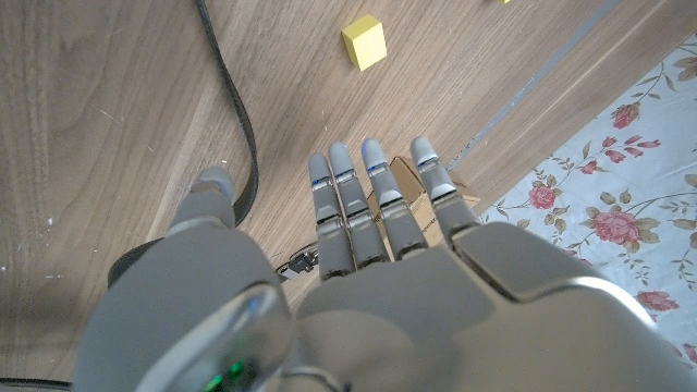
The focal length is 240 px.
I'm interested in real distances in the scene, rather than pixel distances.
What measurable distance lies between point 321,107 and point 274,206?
0.136 meters

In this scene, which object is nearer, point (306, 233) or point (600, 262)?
point (306, 233)

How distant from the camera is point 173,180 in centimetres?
24.2

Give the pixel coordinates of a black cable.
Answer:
[242, 119]

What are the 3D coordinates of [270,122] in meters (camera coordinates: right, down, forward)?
(-0.072, -0.073, 0.241)

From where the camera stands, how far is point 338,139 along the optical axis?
0.286 meters

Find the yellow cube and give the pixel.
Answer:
[365, 44]

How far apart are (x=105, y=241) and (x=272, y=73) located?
244 millimetres

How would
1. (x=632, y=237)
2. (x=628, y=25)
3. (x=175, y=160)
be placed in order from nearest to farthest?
1. (x=175, y=160)
2. (x=628, y=25)
3. (x=632, y=237)

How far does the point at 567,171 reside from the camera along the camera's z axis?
0.507 meters

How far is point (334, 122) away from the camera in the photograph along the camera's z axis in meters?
0.269

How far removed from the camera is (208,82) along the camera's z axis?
198 millimetres

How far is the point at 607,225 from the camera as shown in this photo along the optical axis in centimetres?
45.3

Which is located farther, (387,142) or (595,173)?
(595,173)

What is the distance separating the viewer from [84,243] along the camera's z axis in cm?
25.1

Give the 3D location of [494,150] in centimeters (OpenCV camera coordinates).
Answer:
(27.1, -8.4, 43.3)

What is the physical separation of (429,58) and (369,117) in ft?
0.272

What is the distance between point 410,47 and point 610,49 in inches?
14.13

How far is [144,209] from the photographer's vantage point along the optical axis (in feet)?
0.825
